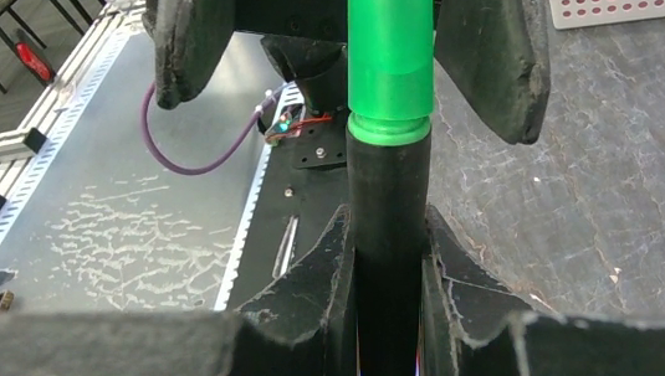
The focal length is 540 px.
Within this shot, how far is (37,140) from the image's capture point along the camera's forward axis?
2.670ft

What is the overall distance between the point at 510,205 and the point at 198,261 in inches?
12.08

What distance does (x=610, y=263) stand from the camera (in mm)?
386

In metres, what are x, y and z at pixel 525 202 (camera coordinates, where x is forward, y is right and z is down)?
(0.446, 0.166, 0.013)

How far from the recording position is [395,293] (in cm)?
11.3

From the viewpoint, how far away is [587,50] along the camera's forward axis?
521mm

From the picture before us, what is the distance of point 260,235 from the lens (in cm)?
54.2

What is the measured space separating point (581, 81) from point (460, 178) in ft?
0.520

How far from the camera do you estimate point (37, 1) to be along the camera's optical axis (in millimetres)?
3623

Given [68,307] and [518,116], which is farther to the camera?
[68,307]

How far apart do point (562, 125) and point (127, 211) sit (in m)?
0.483

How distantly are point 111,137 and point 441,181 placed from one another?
1.579ft

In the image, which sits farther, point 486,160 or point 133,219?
point 133,219

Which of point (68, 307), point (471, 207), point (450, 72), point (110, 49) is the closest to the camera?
point (450, 72)

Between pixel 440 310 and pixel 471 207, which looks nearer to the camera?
pixel 440 310

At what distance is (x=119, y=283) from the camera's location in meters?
0.578

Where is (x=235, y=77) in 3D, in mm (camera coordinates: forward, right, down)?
(734, -127, -149)

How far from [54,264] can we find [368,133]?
632 mm

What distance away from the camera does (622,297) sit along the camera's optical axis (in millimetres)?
369

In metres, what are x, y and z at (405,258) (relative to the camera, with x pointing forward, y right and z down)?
(0.109, 0.015, 0.014)

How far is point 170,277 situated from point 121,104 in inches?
13.90

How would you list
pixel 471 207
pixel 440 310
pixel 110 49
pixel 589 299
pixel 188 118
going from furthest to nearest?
pixel 110 49 → pixel 188 118 → pixel 471 207 → pixel 589 299 → pixel 440 310

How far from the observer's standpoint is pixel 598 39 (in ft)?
1.713
